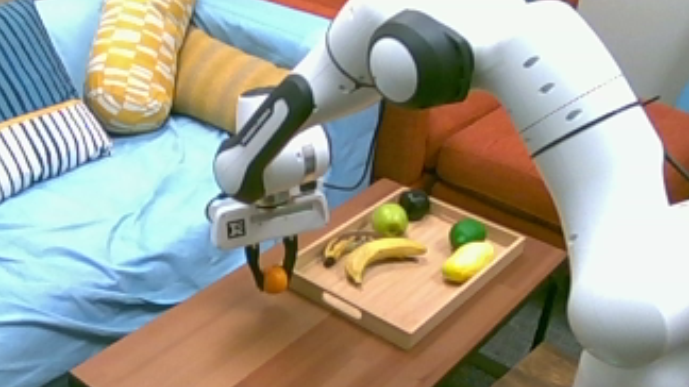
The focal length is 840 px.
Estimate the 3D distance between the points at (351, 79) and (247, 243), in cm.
42.9
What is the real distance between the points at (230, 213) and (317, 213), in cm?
15.2
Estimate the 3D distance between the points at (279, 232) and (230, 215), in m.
0.09
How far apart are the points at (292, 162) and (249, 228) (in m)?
0.20
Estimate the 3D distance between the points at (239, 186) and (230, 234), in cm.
19.3
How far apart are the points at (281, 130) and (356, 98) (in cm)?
10.7
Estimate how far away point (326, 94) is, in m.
1.04
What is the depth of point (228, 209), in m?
1.35
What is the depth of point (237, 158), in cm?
117.5
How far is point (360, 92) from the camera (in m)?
1.03
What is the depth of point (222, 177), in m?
1.21
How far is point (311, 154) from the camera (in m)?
1.22
